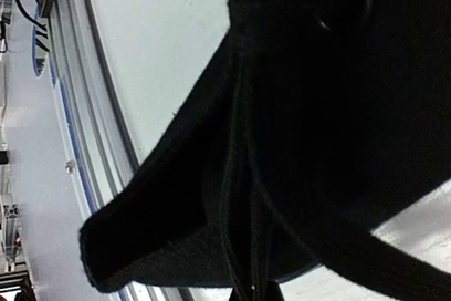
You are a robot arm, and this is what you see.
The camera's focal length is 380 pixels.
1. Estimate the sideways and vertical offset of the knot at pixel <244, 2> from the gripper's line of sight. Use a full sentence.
In the plane at right angles to the fingers, the tool must move to align with the knot at pixel <244, 2> by 0.4 centimeters left and 7.6 centimeters up.
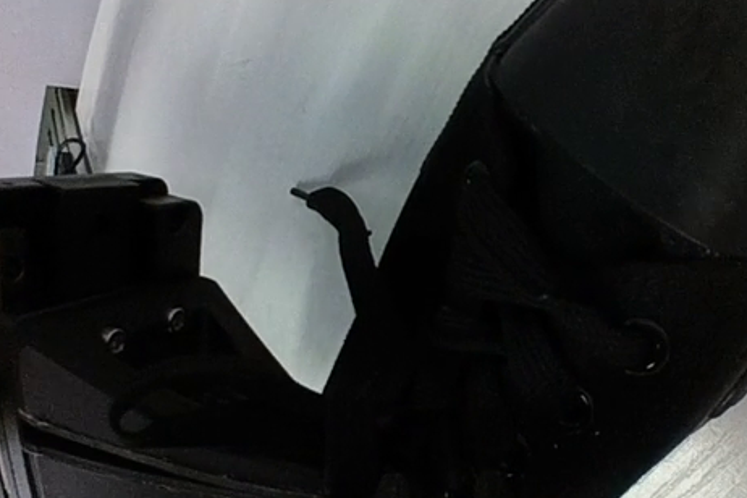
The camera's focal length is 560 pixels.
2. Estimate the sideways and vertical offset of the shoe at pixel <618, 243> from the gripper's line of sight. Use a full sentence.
In the plane at right angles to the fingers, the tool must move to align with the shoe at pixel <618, 243> by 2.5 centimeters right and 4.6 centimeters up.
